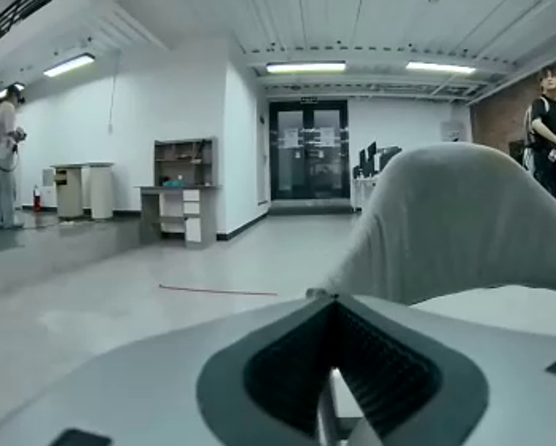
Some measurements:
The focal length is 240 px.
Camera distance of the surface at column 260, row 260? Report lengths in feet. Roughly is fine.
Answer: 8
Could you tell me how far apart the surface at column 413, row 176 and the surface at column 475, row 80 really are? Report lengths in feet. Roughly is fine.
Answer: 16
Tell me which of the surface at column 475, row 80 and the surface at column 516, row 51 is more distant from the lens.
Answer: surface at column 475, row 80
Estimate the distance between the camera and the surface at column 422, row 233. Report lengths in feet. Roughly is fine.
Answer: 1
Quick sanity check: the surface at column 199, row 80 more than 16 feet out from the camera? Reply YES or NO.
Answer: NO
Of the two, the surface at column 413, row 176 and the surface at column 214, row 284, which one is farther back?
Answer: surface at column 214, row 284
